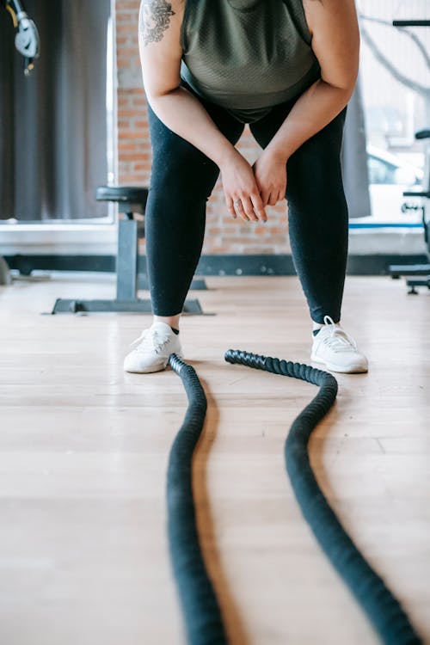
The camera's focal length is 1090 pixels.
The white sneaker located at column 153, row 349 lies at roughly 9 ft from the camera.
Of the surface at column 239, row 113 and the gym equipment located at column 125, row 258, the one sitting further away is the gym equipment located at column 125, row 258.
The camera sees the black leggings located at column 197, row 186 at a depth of 9 ft.
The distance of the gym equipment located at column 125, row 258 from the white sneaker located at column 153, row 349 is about 5 ft.
